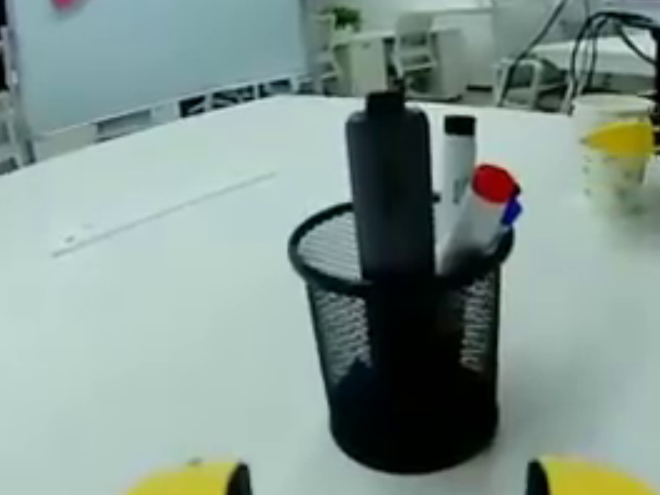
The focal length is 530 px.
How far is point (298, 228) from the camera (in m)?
0.221
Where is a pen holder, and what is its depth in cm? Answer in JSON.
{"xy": [403, 346], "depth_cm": 17.9}
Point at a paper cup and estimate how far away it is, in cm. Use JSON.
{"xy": [613, 178], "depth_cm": 41.9}
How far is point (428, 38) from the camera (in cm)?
485.3
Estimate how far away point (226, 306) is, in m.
0.354
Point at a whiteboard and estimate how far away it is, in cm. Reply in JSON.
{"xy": [153, 1], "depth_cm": 122.9}
